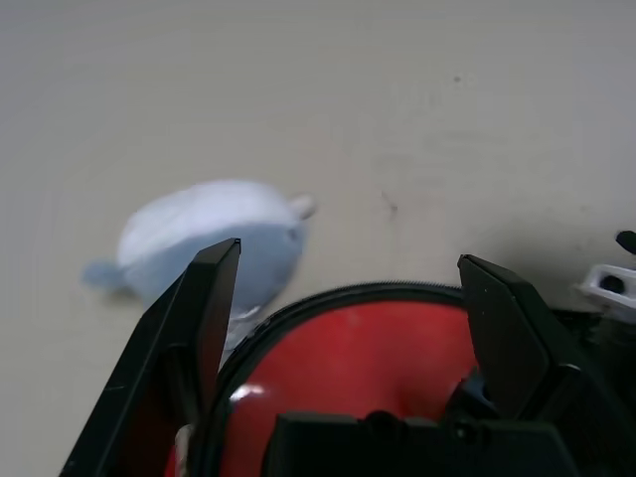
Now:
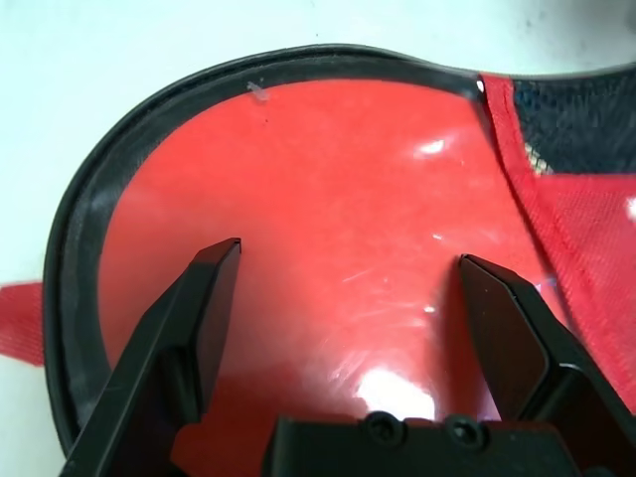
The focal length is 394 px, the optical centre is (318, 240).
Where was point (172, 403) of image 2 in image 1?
on the gripper
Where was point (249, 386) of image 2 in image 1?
out of view
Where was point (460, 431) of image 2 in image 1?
on the gripper
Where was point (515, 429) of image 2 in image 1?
on the gripper
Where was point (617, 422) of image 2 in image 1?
on the gripper
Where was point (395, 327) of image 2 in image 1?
out of view
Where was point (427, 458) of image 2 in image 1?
on the gripper
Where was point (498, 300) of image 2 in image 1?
on the gripper
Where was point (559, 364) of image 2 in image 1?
on the gripper
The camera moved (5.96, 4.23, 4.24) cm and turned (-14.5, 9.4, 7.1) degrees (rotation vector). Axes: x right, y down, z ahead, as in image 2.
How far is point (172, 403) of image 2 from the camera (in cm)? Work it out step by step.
Match in image 1: it moves with the camera, so can't triangulate
Depth by eye ~ 8.0 cm
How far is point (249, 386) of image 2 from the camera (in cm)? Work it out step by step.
Match in image 1: out of view, so can't triangulate
Depth by eye ~ 11.4 cm
